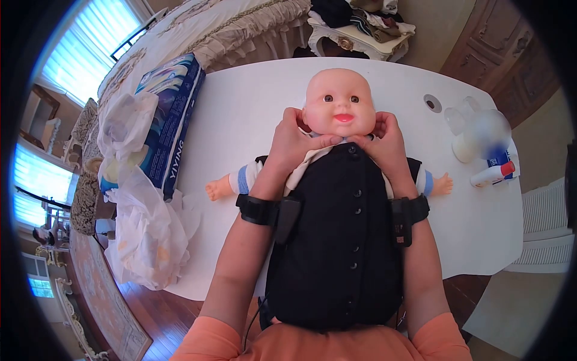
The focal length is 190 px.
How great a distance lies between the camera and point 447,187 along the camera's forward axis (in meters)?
0.28

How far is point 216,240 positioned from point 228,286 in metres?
0.12

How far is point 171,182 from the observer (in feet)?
1.01

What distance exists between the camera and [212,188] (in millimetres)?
306

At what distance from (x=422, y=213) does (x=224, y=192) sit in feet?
1.09

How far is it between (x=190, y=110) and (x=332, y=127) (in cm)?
33.2

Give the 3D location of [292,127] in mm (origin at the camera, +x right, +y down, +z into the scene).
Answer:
(-7, -86, 261)

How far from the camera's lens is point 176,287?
29.0cm

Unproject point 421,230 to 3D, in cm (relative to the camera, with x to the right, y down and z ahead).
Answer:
(18.2, 6.5, 22.2)

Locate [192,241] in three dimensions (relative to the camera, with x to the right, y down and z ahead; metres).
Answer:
(-0.209, 0.109, 0.316)

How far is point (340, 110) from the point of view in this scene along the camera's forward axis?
217 mm

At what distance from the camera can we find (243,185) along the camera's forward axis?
28.8 centimetres

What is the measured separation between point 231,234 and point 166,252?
0.429 ft

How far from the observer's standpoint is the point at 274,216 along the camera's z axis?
0.26m

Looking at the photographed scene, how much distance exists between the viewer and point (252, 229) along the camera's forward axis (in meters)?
0.25

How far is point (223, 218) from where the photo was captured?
1.073 feet
